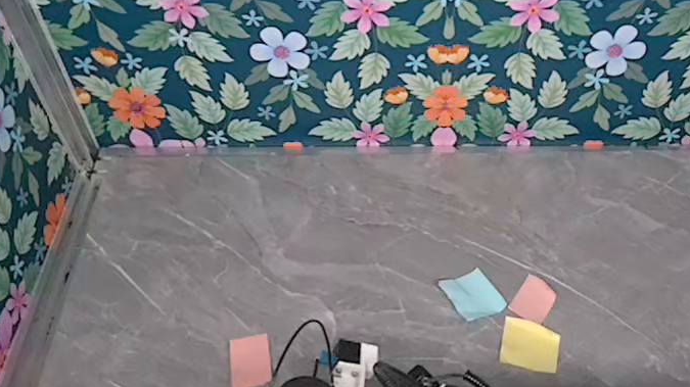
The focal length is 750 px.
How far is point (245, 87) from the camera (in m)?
1.167
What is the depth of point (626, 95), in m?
1.187
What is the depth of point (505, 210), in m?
1.155
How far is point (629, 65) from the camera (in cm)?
114.3
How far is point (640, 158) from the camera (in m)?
1.230
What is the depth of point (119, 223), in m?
1.144
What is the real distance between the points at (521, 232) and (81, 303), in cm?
64.4
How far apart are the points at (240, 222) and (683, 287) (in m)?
0.657
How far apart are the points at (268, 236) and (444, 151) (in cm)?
32.7
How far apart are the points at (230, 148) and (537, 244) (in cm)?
53.6
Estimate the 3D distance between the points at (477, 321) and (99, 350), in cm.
51.0
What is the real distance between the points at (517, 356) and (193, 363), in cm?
43.0
